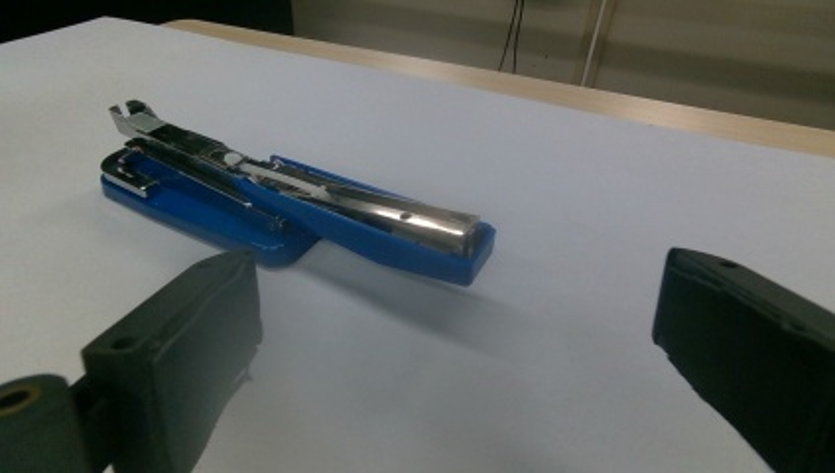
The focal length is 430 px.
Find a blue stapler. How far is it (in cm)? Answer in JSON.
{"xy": [264, 205], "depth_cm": 18.7}
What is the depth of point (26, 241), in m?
0.203
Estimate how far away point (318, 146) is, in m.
0.272
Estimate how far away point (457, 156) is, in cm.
26.2
